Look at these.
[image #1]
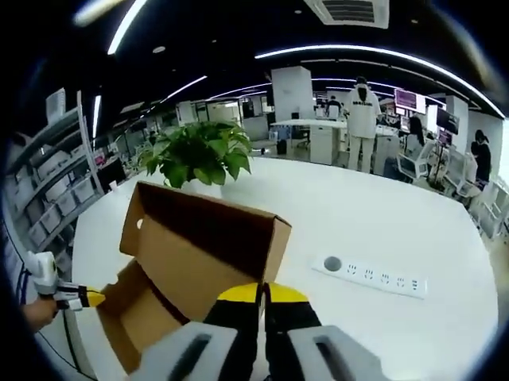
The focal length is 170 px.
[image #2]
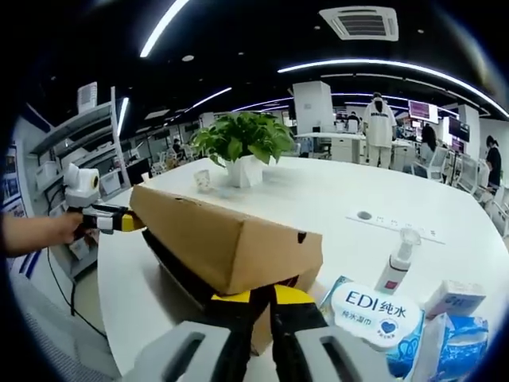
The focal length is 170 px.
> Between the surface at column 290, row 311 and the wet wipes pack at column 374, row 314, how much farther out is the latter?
4 cm
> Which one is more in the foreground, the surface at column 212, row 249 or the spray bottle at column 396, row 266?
the surface at column 212, row 249
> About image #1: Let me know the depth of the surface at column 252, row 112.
532 cm
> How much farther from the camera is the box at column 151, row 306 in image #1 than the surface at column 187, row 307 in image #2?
4 cm
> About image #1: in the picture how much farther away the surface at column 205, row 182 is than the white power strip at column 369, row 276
15 cm
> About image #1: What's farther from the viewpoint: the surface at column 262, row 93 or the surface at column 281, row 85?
the surface at column 262, row 93
